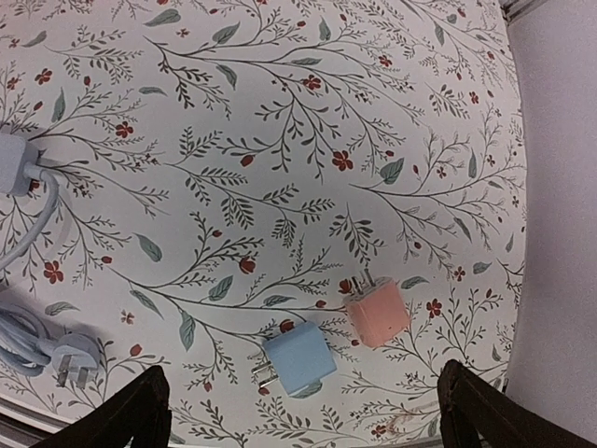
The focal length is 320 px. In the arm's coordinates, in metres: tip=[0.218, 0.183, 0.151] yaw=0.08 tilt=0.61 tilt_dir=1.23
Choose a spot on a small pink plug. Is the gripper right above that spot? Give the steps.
Small pink plug: at (376, 308)
Spot straight below the gripper: (250, 315)
Offset right in the picture ≈ 0.092 m
Offset up in the picture ≈ 0.003 m
Picture right, in the arm's axes = (cos(yaw), sin(yaw)) = (cos(0.08), sin(0.08)) = (0.997, 0.080)
Picture up, in the arm's axes = (-sin(yaw), cos(yaw)) = (-0.080, 0.997)
Move = offset right × picture right + offset up × picture up = 0.092 × (0.997, 0.080) + 0.003 × (-0.080, 0.997) = (0.091, 0.010) m
Goal = tip + move = (0.218, 0.183) + (0.091, 0.010) = (0.309, 0.193) m
Distance to move = √(0.091² + 0.010²) = 0.092 m
Lined up (within 0.02 m)? 0.092 ≥ 0.02, so no
